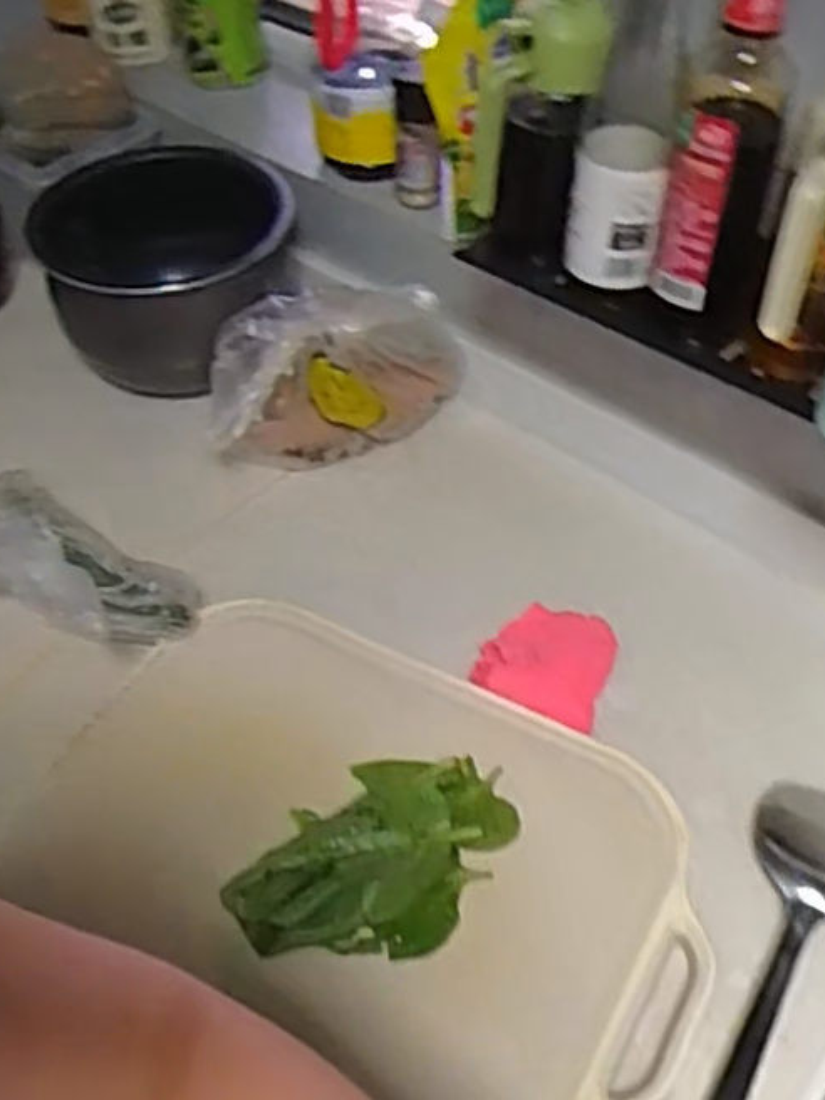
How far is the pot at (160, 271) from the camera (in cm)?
105.9
